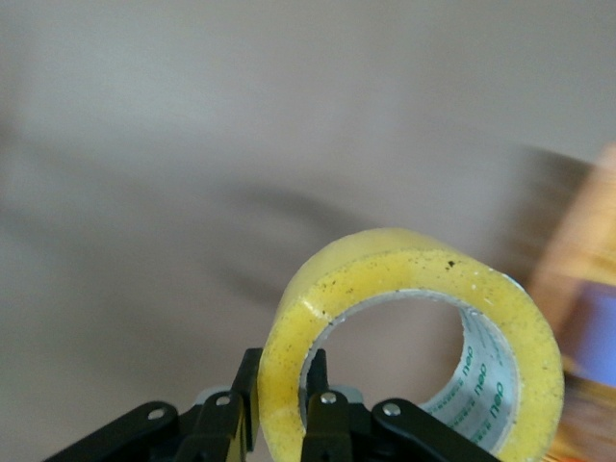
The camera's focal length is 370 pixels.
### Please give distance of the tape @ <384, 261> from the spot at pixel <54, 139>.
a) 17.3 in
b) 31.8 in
a

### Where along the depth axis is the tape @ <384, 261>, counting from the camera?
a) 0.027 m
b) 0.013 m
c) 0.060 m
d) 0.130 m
d

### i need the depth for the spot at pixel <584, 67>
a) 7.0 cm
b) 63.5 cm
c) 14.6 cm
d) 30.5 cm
d

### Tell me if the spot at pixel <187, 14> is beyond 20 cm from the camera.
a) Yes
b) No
a

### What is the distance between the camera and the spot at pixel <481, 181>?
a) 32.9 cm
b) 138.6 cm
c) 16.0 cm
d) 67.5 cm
a

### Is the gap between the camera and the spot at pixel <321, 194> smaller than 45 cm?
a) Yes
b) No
a

